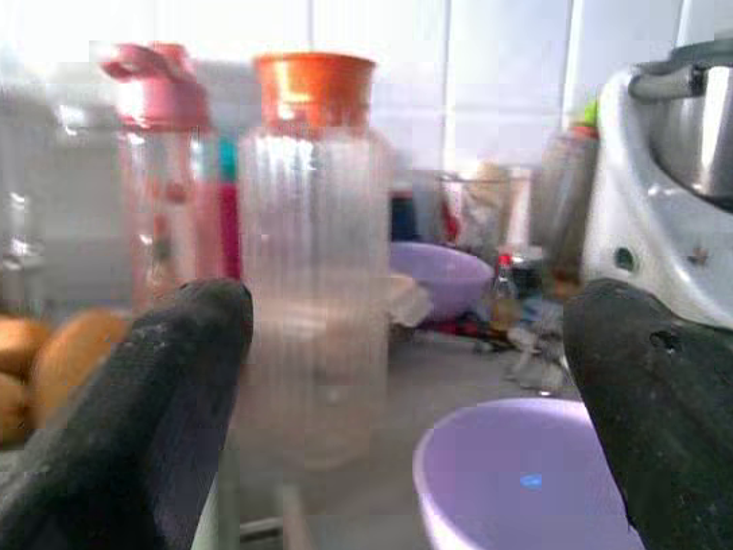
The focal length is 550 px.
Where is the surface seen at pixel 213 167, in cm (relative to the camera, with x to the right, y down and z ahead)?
(-11.4, -8.0, 41.1)

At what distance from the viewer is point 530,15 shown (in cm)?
73.6

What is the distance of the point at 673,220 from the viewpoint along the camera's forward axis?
591 mm

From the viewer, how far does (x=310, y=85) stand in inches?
11.50

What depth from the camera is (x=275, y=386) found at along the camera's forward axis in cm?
33.1

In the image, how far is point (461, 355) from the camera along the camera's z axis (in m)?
0.516

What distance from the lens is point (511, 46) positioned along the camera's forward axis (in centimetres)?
73.9

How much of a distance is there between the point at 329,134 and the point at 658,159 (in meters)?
0.537

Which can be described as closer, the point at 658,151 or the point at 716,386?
the point at 716,386

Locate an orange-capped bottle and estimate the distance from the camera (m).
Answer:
(314, 251), 0.301 m

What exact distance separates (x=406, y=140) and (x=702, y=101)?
1.163 ft

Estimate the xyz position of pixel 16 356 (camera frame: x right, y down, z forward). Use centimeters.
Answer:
(-24.5, 5.7, 38.3)

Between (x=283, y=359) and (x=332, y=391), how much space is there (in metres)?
0.035

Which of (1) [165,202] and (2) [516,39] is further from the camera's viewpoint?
(2) [516,39]

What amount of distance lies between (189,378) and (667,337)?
0.063m

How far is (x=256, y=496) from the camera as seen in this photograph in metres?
0.301

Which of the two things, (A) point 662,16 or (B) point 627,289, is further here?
(A) point 662,16

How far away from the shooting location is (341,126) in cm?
29.4
